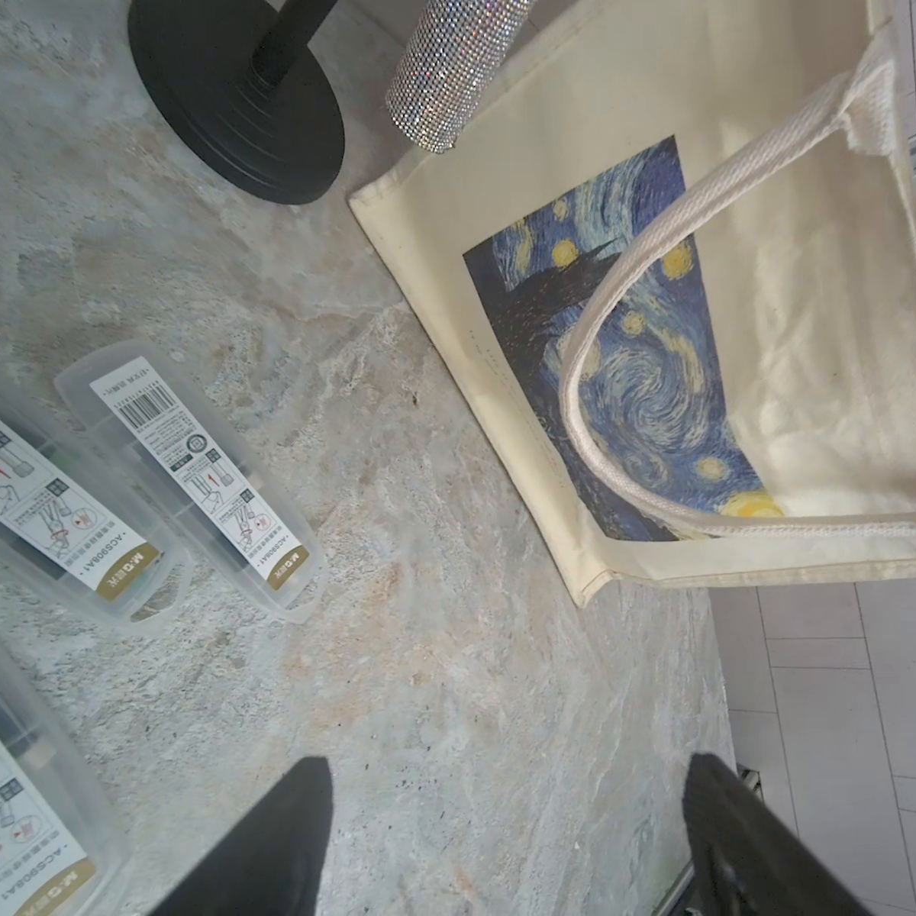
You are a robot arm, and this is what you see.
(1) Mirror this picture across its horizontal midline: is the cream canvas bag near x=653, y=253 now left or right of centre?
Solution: right
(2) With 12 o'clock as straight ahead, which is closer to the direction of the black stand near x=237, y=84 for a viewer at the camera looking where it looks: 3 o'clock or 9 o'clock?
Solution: 9 o'clock
